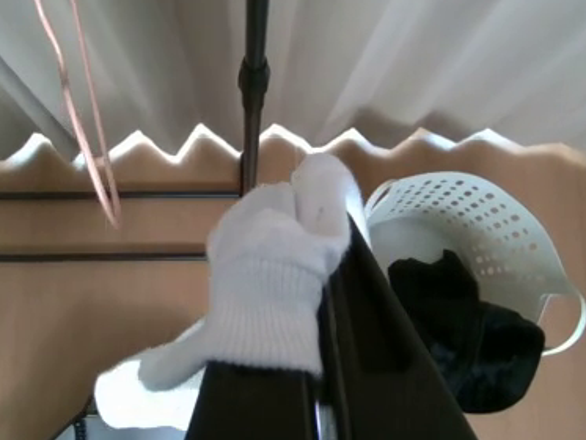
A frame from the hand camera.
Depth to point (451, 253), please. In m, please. Roughly 1.36 m
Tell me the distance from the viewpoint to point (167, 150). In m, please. Roughly 1.32 m
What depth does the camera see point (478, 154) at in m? Roughly 1.47 m
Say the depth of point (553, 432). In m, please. Roughly 1.33 m
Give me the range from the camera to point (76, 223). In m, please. Roughly 1.31 m
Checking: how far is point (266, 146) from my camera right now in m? Roughly 1.41 m
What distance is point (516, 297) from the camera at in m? Roughly 1.17 m
